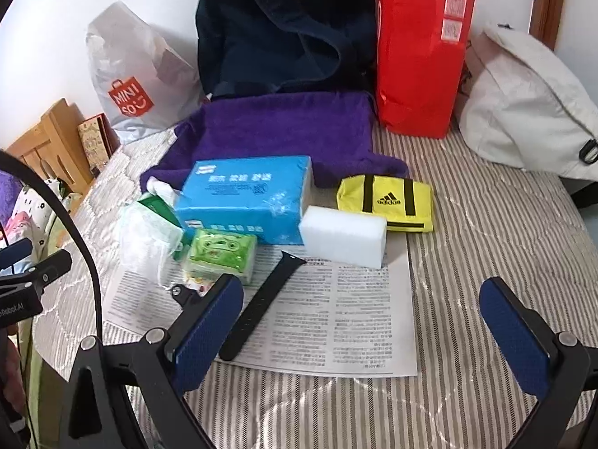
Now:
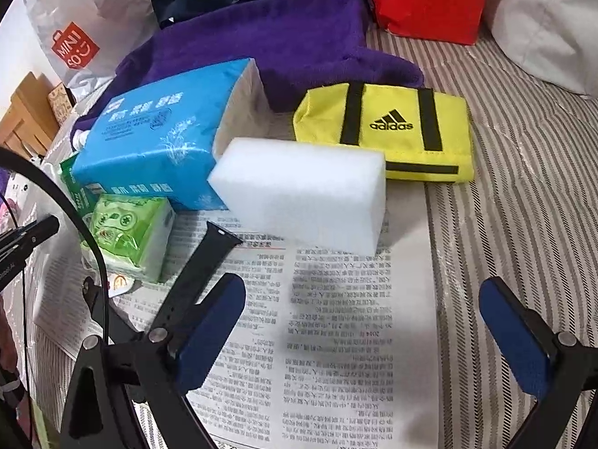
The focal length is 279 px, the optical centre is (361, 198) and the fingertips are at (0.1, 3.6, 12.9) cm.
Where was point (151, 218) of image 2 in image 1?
[249, 245]
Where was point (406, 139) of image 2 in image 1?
[396, 209]
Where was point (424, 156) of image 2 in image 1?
[406, 218]
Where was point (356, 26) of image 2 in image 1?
[367, 132]
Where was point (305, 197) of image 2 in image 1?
[348, 239]
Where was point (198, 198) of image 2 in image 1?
[278, 237]
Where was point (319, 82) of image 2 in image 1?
[347, 173]
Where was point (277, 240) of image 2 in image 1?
[327, 261]
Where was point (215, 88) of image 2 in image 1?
[294, 175]
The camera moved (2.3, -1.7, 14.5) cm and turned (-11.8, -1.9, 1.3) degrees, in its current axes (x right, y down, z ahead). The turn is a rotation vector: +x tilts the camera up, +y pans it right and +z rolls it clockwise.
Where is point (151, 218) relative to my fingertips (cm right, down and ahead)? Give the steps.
Match in image 1: (249, 245)
Lens distortion: too large to triangulate
Depth by eye ≈ 13.7 cm
Right of the camera ≈ -13.0 cm
Down from the camera ≈ 1.2 cm
Offset = (right, down, depth) − fingertips = (-13.0, 1.2, 13.7) − (0.1, 3.6, 12.9) = (-13.1, -2.4, 0.8) cm
Between the fingers? no
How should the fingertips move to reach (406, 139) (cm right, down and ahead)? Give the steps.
Match in image 1: (396, 209)
Lens distortion: too large to triangulate
Depth by eye ≈ 15.9 cm
Right of the camera = (x − centre x) × depth / focal length = (406 − 361) × 15.9 / 279 = 2.6 cm
Down from the camera = (y − centre y) × depth / focal length = (139 − 198) × 15.9 / 279 = -3.4 cm
Offset = (right, down, depth) − fingertips = (2.6, -3.4, 15.9) − (0.1, 3.6, 12.9) = (2.5, -7.0, 3.0) cm
Between the fingers? no
